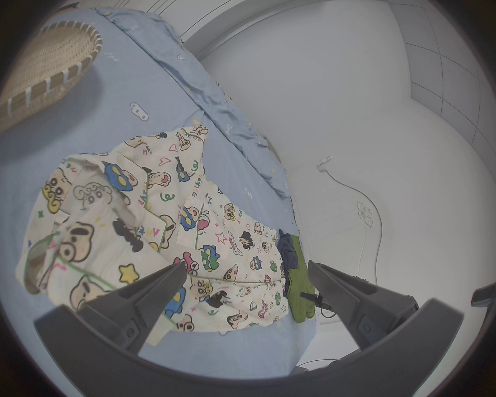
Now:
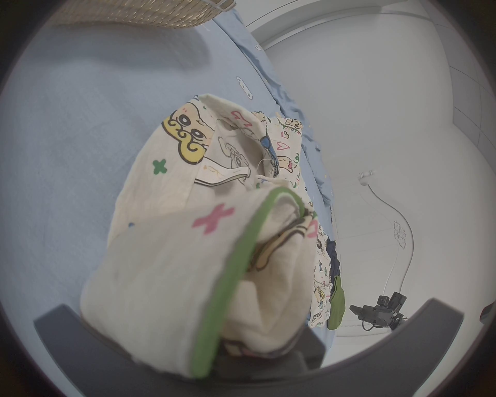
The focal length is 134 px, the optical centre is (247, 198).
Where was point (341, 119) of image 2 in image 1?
[293, 112]
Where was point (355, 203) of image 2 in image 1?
[315, 191]
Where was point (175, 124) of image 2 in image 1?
[48, 188]
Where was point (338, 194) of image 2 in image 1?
[298, 185]
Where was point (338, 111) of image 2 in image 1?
[289, 104]
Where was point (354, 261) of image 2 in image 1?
[322, 248]
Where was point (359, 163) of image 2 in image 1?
[316, 152]
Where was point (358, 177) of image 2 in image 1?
[316, 165]
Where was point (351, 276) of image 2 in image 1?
[322, 263]
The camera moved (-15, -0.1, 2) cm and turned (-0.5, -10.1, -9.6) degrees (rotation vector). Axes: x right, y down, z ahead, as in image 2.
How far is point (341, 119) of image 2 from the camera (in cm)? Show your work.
Same point in image 1: (293, 112)
Lens distortion: too large to triangulate
Depth ~ 121.6 cm
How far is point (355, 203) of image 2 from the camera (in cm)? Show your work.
Same point in image 1: (315, 191)
Lens distortion: too large to triangulate
Depth ~ 102.3 cm
